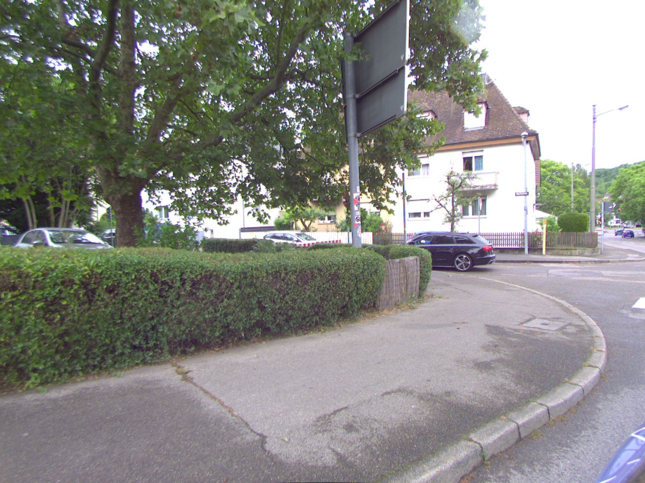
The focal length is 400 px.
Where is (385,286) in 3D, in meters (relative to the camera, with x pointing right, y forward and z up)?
(1.08, 6.82, -0.74)

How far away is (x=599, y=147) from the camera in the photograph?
28.2 m

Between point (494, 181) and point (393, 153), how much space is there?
59.1 ft

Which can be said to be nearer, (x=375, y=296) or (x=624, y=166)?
(x=375, y=296)

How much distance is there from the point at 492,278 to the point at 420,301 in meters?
4.90

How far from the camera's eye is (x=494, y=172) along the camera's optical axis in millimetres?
24515

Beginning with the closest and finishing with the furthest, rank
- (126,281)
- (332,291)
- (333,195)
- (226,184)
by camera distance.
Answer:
(126,281), (332,291), (333,195), (226,184)

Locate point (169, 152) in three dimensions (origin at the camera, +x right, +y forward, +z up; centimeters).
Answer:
(-282, 735, 158)

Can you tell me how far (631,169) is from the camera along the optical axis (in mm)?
77949

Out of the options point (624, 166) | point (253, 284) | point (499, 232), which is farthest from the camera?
point (624, 166)

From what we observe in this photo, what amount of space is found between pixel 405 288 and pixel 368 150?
11.7 feet

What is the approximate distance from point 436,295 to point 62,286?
7032mm

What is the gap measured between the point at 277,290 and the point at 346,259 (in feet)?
3.62

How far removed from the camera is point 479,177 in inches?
981

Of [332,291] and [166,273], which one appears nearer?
[166,273]

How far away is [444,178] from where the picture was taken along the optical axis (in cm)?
2698

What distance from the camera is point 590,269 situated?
15018mm

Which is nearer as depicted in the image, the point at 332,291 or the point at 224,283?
the point at 224,283

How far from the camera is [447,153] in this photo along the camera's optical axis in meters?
26.8

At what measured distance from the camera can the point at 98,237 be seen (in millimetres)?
11797

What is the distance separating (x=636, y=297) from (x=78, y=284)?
1086 centimetres

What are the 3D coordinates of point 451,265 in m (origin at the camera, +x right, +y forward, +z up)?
(5.46, 16.92, -0.95)

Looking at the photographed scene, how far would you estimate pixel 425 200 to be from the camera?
91.4ft
